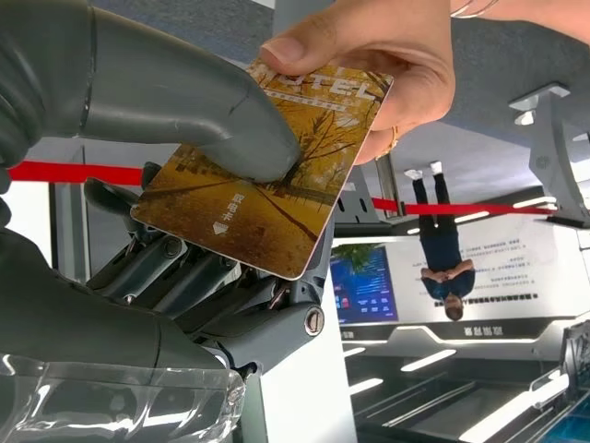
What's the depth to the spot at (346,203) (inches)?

It's roughly 47.2in from the lens.

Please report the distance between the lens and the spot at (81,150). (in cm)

Somewhere near 260.7cm.

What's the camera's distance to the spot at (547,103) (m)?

The spot at (547,103) sits about 2.821m away.

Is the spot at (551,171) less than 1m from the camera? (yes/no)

No.

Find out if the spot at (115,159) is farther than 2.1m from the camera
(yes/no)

Yes.

